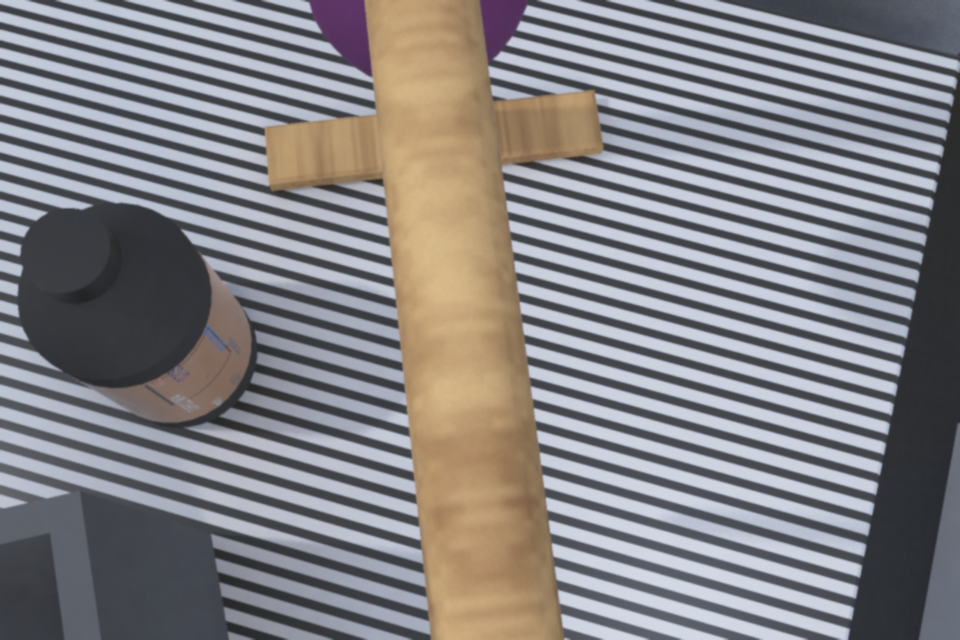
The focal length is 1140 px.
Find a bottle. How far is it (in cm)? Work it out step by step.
Location: (134, 313)
Edges: (91, 387), (182, 232)
Size in pixels = √((182 − 91)² + (387 − 232)²) = 180 px
Real size ≈ 6.7 cm
Depth = focal length × real size ÷ size in pixels = 1140 × 6.7 ÷ 180 = 42.4 cm
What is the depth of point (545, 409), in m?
0.523
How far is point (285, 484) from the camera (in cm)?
51.5
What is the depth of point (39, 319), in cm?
41.1
